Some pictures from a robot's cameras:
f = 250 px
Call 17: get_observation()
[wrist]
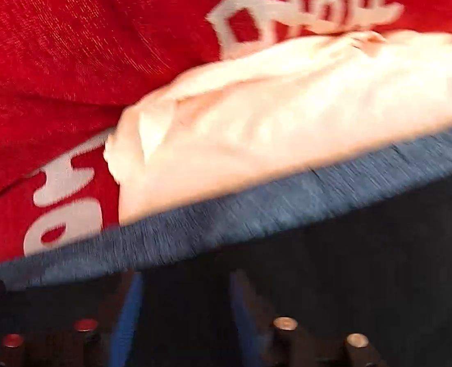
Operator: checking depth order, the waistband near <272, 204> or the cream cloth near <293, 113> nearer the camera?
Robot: waistband
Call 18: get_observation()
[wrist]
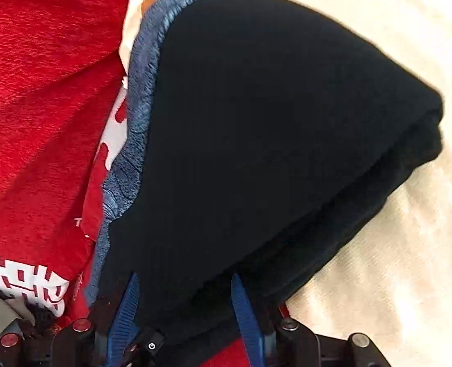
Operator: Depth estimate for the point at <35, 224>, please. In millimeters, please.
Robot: 370
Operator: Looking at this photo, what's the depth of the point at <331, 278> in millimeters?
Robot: 109
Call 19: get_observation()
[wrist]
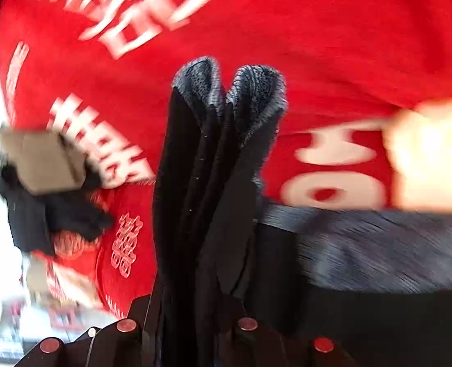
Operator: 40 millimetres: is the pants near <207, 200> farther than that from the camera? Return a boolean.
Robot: true
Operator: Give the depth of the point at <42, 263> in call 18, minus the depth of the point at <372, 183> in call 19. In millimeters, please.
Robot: 215
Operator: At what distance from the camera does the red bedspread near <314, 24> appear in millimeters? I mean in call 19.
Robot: 183
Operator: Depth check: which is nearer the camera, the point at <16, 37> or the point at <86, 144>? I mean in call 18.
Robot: point at <16, 37>
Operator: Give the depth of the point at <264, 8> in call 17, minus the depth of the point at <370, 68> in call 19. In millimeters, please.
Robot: -50
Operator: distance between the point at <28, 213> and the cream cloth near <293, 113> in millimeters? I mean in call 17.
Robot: 295
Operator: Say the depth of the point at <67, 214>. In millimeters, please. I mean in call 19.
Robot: 709
